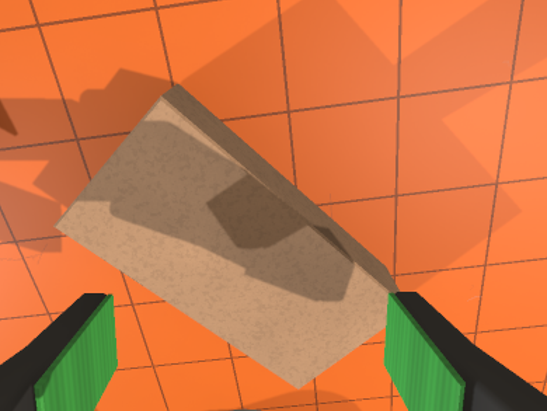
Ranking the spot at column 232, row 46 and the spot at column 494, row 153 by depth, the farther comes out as the spot at column 494, row 153.
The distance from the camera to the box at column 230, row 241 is 121 mm.
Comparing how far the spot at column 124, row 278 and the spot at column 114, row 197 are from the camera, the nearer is the spot at column 114, row 197.
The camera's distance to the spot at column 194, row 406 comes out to 202 mm.
